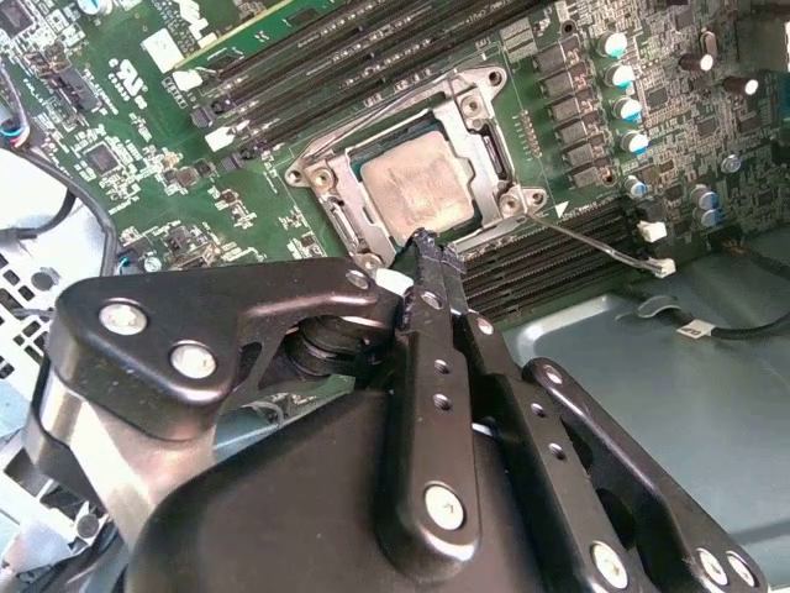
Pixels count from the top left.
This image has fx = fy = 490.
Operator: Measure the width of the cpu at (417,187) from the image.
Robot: around 1.7 inches
